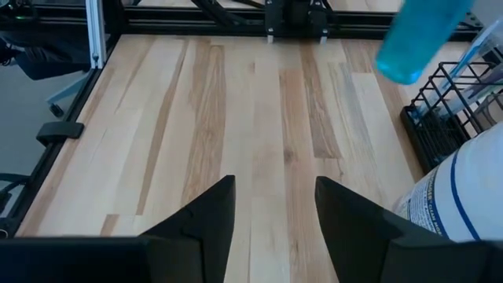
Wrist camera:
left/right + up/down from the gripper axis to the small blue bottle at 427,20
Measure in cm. Right 9.5 cm, then up 7.1 cm.
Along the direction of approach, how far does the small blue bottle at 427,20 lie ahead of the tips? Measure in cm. ~7.4 cm.
